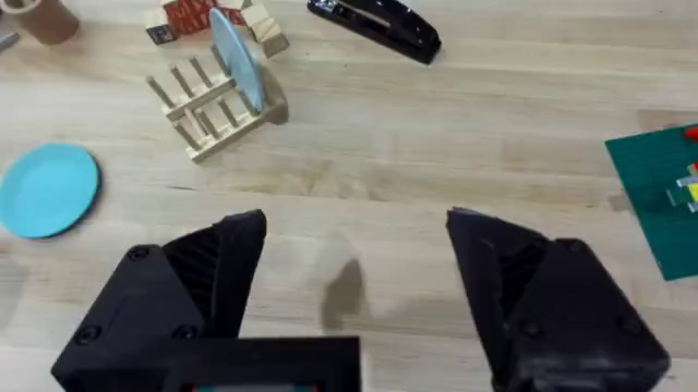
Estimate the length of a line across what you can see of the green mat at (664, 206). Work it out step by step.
Actual size ≈ 16.4 cm
Edges: (650, 132), (679, 277)
Size in the image = √((679 - 650)² + (277 - 132)²) = 148 px
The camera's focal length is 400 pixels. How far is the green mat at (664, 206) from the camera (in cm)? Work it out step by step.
Distance = focal length × actual size / size in the image = 400 × 16.4 / 148 = 44.3 cm
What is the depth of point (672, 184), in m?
0.437
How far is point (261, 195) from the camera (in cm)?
45.3
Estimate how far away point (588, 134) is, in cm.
46.4
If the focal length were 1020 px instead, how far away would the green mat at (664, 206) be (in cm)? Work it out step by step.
Distance = focal length × actual size / size in the image = 1020 × 16.4 / 148 = 113.0 cm
